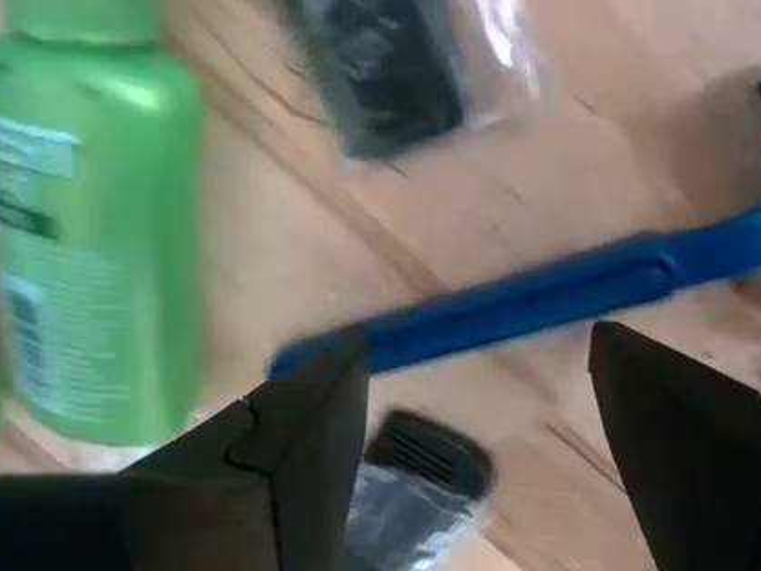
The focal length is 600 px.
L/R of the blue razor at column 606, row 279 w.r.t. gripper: right
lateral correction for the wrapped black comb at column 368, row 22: left
